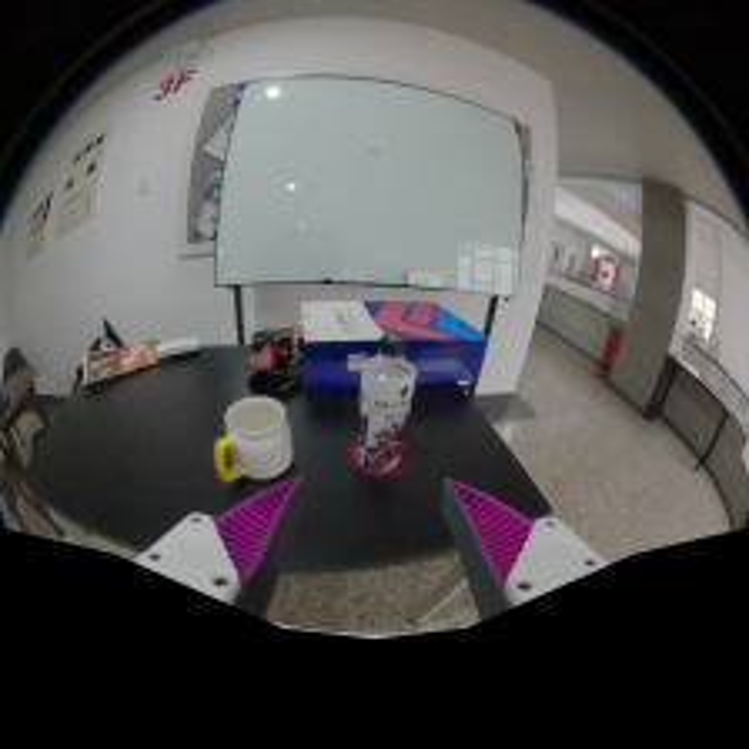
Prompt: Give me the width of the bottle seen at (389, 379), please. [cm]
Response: 5.6 cm

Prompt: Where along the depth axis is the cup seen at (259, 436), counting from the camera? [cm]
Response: 32.7 cm

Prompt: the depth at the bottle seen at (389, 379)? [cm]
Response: 33.2 cm

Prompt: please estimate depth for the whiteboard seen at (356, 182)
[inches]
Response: 34.0 in

